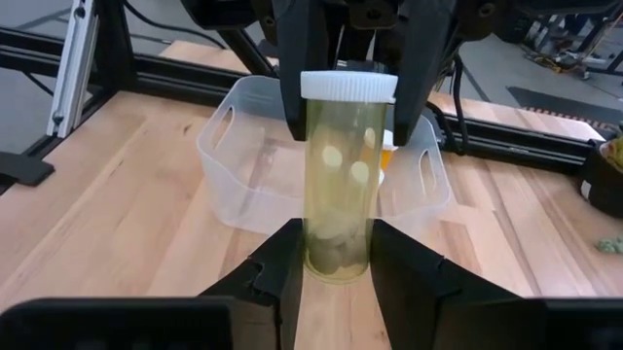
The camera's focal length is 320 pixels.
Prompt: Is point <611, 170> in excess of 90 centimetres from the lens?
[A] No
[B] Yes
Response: A

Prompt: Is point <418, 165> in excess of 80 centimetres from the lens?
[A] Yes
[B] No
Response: B

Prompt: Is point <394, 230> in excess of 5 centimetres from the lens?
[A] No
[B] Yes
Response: B

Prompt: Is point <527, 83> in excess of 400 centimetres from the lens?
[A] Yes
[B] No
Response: B

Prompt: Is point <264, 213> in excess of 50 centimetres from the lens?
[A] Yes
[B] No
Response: B

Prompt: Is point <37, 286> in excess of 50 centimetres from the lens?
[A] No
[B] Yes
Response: A

